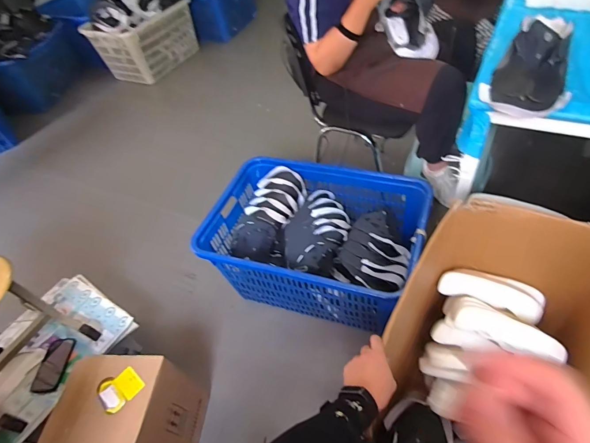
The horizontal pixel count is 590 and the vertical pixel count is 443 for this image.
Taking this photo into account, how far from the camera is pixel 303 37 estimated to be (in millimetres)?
1268

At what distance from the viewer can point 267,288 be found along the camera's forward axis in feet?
4.155

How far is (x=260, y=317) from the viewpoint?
1539mm

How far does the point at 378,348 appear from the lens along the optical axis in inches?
24.96

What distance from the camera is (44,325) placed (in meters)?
1.240

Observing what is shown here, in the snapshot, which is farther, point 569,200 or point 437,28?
point 569,200

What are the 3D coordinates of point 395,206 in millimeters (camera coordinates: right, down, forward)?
(399, -59, 1368)

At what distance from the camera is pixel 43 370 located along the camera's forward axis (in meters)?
1.186

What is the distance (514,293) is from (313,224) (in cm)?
66.8

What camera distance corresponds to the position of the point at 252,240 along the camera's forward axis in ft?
4.359

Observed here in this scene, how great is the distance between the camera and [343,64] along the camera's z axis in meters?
1.285

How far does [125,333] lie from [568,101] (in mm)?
1432

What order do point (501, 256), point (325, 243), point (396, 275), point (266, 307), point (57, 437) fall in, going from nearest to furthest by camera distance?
point (57, 437), point (501, 256), point (396, 275), point (325, 243), point (266, 307)

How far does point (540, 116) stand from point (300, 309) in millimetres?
934

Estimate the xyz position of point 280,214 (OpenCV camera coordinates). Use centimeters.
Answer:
(-4.8, -2.1, 132.7)

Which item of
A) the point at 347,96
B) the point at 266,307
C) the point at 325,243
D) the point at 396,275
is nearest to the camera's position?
the point at 396,275

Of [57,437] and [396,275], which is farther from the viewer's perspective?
[396,275]

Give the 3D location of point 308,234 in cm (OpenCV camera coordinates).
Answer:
(5.1, 4.9, 123.9)

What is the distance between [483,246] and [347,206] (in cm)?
58.0

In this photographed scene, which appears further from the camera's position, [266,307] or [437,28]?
[266,307]

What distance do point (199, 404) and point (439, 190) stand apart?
1210mm

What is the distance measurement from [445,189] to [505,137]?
83.6 cm

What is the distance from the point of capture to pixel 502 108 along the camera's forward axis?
80.0 centimetres
